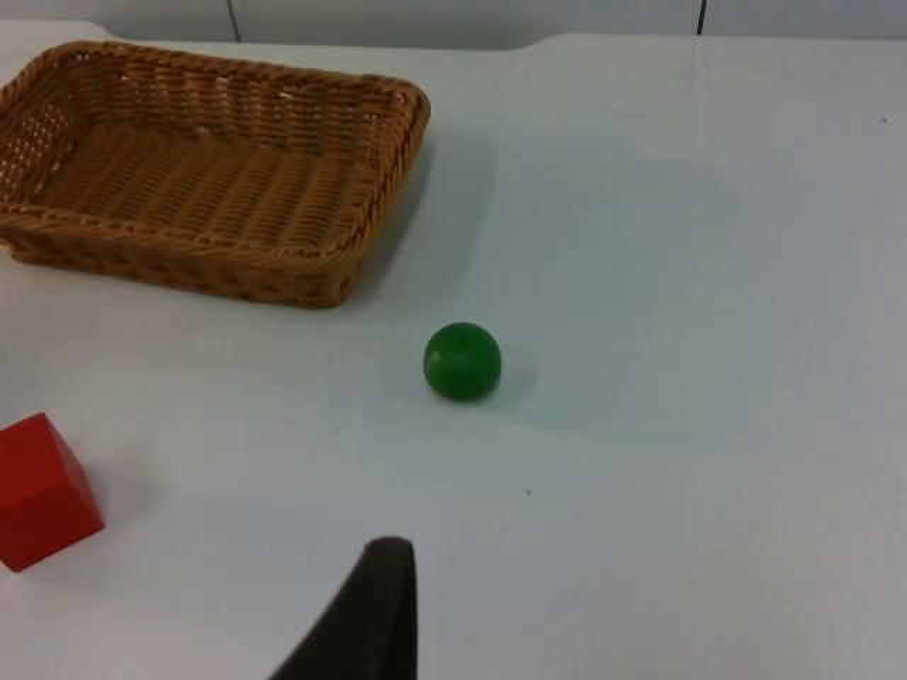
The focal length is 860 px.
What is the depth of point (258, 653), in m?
0.39
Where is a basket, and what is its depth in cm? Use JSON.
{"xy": [244, 180], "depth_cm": 60.1}
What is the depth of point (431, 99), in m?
0.68
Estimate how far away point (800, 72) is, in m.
0.67
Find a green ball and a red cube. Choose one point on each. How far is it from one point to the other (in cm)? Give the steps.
Green ball: at (461, 364), depth ≈ 45.5 cm
Red cube: at (48, 509), depth ≈ 40.3 cm
Offset across the image ≈ 20.2 cm
Depth offset = 45.5 − 40.3 = 5.2 cm
Straight-line distance = √(offset across the image² + depth offset²) = √(20.2² + 5.2²) = 20.9 cm
